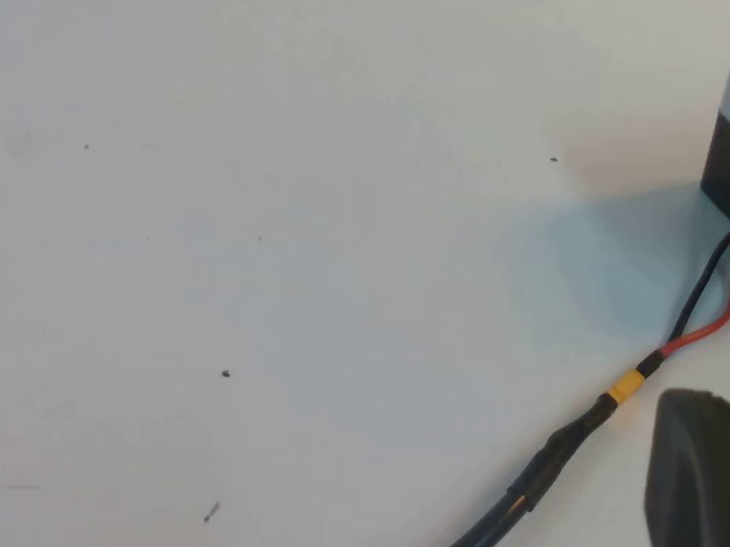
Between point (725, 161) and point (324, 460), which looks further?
point (725, 161)

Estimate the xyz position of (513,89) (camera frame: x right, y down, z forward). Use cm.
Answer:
(7.1, -8.9, 40.7)

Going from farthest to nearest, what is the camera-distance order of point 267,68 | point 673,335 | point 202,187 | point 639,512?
1. point 267,68
2. point 202,187
3. point 673,335
4. point 639,512

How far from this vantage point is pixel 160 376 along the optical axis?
288mm

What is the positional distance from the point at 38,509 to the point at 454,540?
0.122 meters

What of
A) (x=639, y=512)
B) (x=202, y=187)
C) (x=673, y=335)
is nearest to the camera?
(x=639, y=512)

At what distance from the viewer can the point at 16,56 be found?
0.456m

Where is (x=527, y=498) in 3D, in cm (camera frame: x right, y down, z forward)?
(4.5, 6.3, 23.6)

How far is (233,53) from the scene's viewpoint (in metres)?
0.443

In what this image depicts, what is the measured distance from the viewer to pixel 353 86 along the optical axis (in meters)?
0.415

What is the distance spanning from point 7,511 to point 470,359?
0.149 m

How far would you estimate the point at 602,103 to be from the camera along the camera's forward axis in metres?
0.395

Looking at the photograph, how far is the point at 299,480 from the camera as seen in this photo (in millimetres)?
255

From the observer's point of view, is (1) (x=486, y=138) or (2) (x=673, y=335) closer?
(2) (x=673, y=335)

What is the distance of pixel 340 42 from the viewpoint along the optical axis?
44.6 centimetres

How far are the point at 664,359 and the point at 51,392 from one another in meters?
0.204

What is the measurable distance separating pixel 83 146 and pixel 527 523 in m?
0.265

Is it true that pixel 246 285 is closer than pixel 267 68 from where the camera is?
Yes

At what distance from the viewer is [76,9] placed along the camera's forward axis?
1.599 ft

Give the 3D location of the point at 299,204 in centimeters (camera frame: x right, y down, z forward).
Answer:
(-2.7, -2.9, 35.2)

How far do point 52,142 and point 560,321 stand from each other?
247mm

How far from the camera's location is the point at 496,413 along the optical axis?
0.876ft

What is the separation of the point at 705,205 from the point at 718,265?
0.113ft
